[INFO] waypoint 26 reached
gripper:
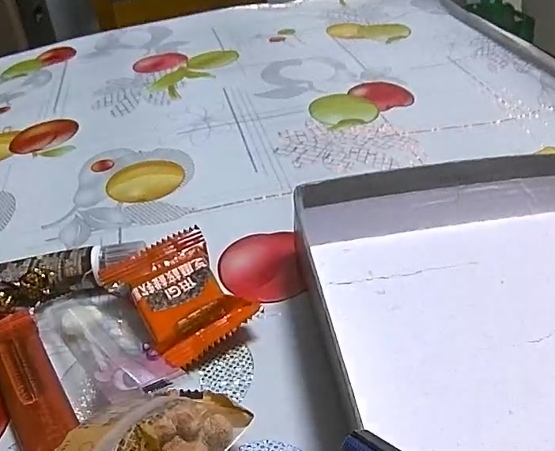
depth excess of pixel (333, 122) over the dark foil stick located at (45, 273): 15 centimetres
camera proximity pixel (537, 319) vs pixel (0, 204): pixel (537, 319)
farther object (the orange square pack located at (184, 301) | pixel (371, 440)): the orange square pack located at (184, 301)
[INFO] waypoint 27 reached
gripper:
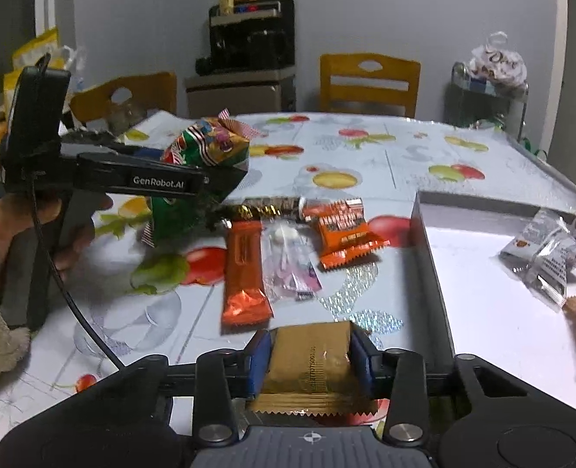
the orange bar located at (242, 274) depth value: 23 centimetres
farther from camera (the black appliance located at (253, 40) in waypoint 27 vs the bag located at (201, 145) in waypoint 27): the black appliance
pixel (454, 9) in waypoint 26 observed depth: 60 centimetres
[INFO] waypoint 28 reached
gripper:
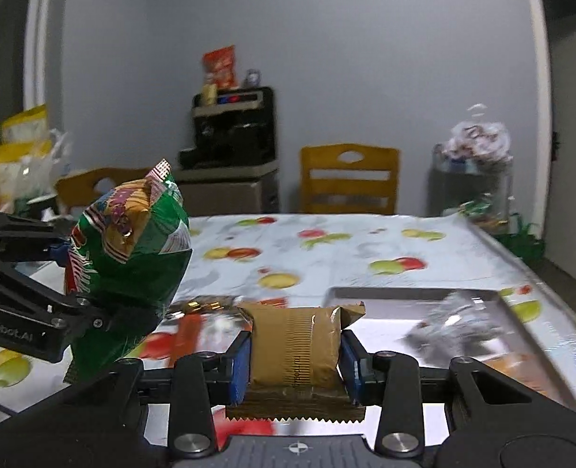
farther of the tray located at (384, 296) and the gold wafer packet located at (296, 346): the tray
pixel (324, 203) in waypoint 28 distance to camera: 158 centimetres
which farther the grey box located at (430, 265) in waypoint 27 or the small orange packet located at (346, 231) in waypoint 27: the small orange packet
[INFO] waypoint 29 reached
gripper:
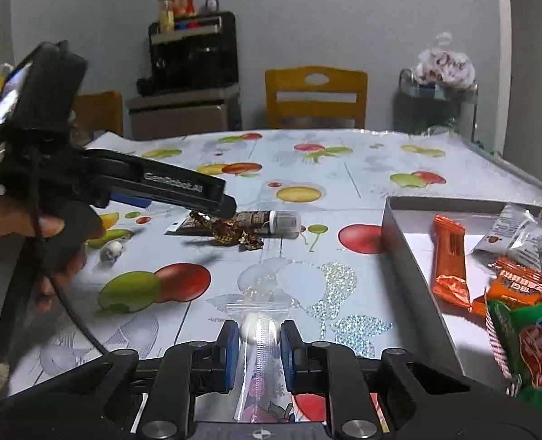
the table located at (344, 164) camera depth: 52 centimetres
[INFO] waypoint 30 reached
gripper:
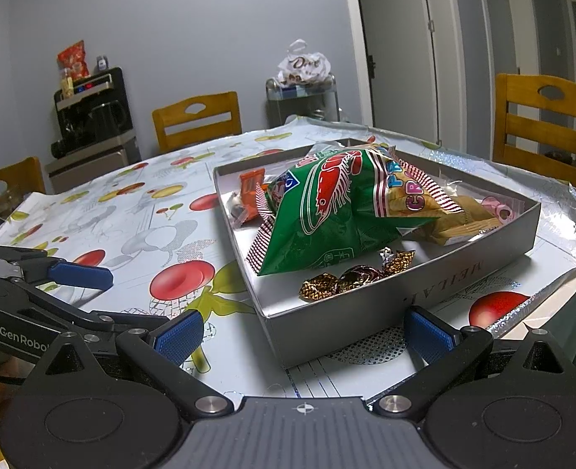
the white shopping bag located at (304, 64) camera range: 135 centimetres
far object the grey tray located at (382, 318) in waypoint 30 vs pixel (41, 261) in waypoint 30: pixel (41, 261) in waypoint 30
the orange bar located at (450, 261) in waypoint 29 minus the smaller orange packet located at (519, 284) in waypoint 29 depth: 5 centimetres
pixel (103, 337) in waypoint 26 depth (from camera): 26 centimetres
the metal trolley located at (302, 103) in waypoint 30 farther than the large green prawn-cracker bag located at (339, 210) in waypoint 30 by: 138 centimetres
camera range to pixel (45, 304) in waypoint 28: 13 centimetres
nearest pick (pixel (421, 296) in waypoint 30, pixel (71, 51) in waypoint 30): pixel (421, 296) in waypoint 30
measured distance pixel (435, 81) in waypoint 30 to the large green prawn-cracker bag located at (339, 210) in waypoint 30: 253 centimetres
